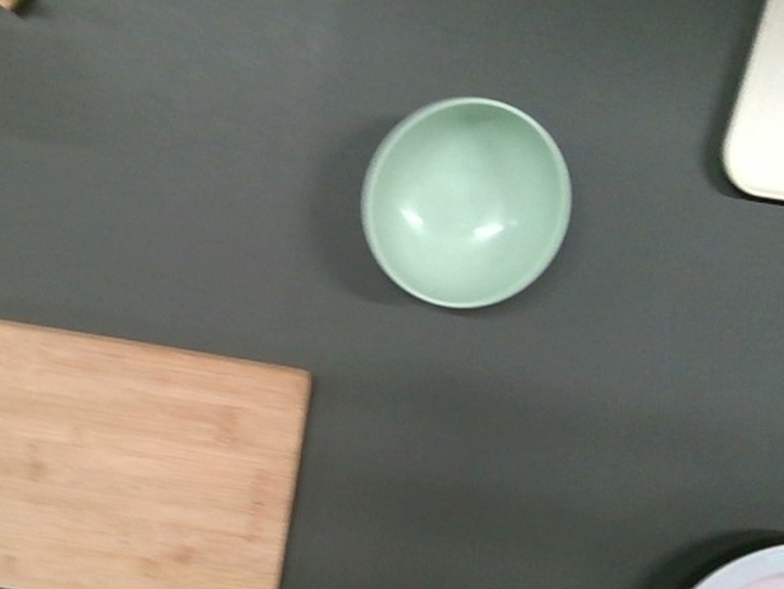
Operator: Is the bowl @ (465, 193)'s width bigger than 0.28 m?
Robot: No.
